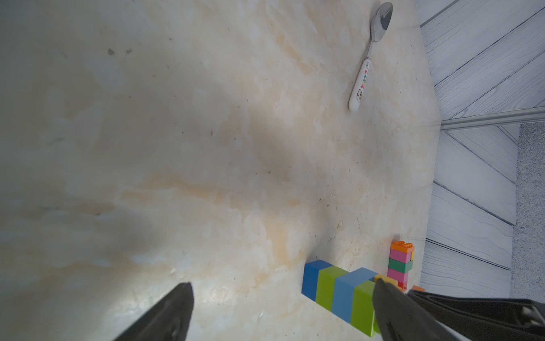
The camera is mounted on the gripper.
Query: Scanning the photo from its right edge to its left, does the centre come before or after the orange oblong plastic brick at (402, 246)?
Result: After
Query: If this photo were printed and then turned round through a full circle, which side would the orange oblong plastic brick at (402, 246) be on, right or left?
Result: Right
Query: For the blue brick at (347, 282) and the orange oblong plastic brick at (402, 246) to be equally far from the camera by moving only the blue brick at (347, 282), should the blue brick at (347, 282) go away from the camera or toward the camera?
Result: Away from the camera
